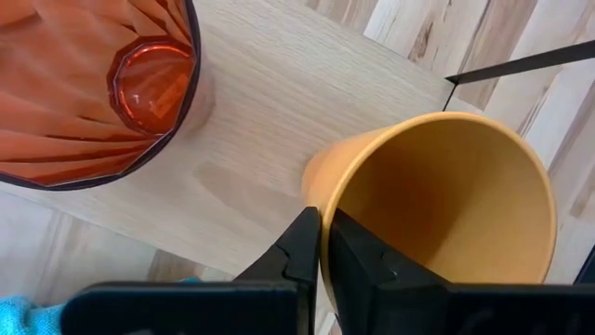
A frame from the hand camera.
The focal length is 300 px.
How far is the cup seen at (437, 178) from the end of the gripper fingers?
Answer: 66 millimeters
